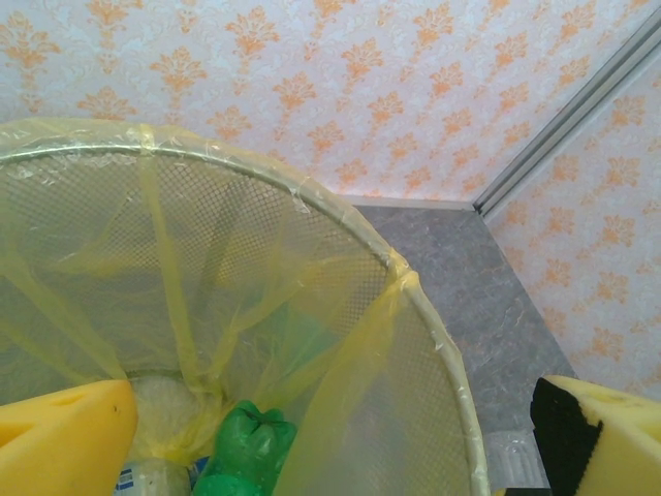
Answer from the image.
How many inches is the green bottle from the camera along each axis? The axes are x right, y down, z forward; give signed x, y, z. (-2.4, 5.8, 11.9)
